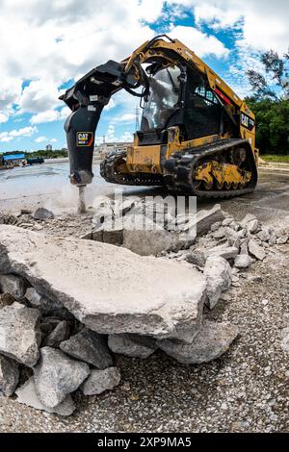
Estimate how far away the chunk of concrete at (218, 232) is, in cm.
466.4
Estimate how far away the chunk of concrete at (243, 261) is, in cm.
394.1
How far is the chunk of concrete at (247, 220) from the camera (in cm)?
515.0
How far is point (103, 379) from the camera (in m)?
2.479
